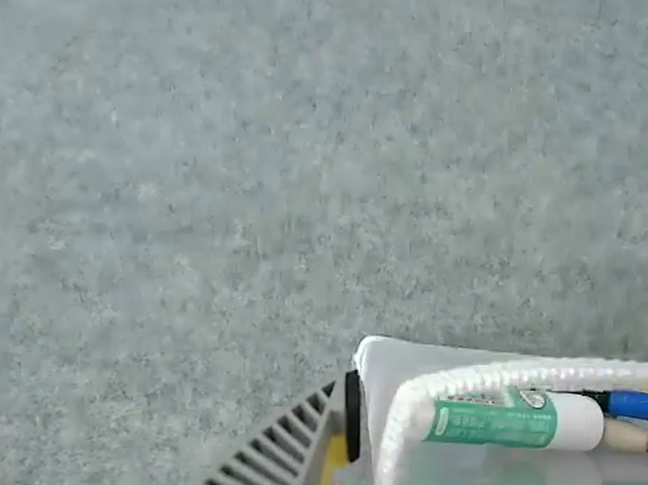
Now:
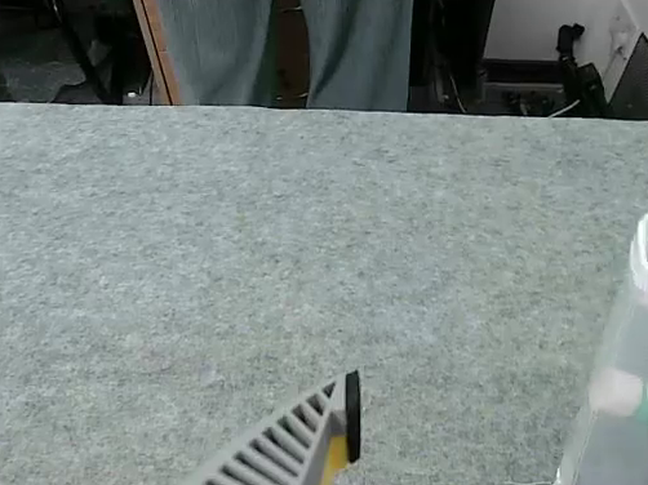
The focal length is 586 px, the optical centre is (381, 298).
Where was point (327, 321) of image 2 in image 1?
[370, 184]
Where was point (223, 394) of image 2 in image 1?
[249, 264]
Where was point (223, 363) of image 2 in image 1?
[250, 226]
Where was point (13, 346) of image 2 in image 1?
[17, 188]
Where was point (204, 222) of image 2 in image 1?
[231, 50]
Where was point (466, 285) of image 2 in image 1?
[540, 151]
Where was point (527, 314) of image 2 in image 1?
[609, 191]
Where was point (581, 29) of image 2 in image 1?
out of view
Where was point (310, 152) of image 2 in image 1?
out of view
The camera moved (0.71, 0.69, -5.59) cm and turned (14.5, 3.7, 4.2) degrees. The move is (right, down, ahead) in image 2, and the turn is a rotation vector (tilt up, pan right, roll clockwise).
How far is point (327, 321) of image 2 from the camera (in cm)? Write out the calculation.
Match in image 1: (370, 184)
Lens distortion: small
With the camera's turn undone = (370, 184) rotated by (-14.5, -3.7, -4.2) degrees = (330, 336)
Parallax in y = 336 - 321 = 15 px
Pixels from centre = 336 - 298 = 38 px
Depth = (focal length · move down - pixels from centre · move ahead) / parallax = (586 · 0.69 - 38 · (-5.59)) / 15 = (404.34 - (-212.42)) / 15 = 616.76 / 15 = 41.1 cm
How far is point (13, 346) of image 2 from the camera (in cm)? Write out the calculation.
Match in image 1: (17, 188)
Lens distortion: small
With the camera's turn undone = (17, 188) rotated by (-14.5, -3.7, -4.2) degrees = (-36, 365)
Parallax in x = -36 - 13 = -49 px
Pixels from centre = -36 - 381 = -417 px
Depth = (focal length · move right - pixels from centre · move ahead) / parallax = (586 · 0.71 - (-417) · (-5.59)) / (-49) = (416.06 - 2331.03) / (-49) = -1914.97 / (-49) = 39.1 cm
